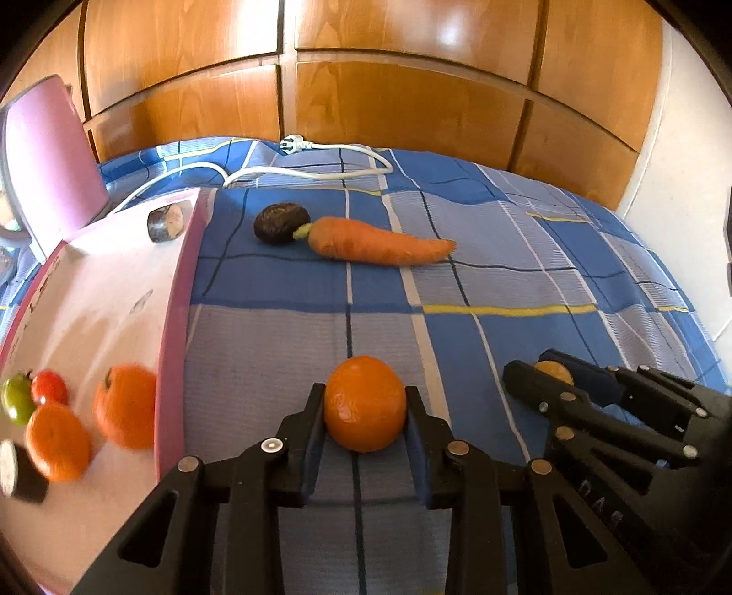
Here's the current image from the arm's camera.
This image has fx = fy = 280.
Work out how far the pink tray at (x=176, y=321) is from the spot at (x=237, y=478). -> 9.9 centimetres.
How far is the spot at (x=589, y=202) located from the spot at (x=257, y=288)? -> 60.3 centimetres.
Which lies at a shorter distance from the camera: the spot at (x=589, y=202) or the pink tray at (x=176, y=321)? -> The pink tray at (x=176, y=321).
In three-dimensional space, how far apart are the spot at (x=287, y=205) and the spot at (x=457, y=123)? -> 33.4 centimetres.
